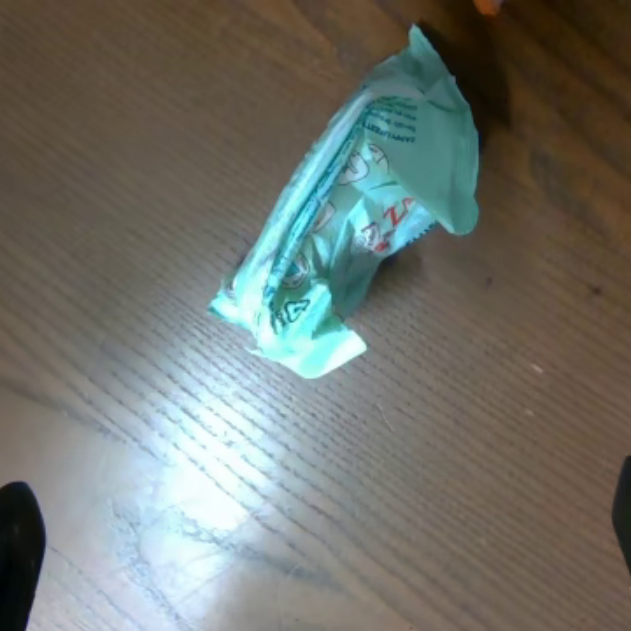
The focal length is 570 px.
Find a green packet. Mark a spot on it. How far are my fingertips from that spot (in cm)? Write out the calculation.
Where the fingertips would meet: at (310, 522), depth ≈ 9.5 cm
Green packet: at (361, 186), depth ≈ 17.9 cm
Forward = object depth - fingertip depth = 17.9 - 9.5 = 8.4 cm
Right of the fingertips ≈ 1.6 cm
Down from the fingertips ≈ -7.5 cm
Straight-line distance = √(forward² + right² + down²) = √(8.4² + 1.6² + (-7.5)²) = 11.4 cm
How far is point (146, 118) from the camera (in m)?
0.221
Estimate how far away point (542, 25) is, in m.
0.191
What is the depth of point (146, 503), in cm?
25.9
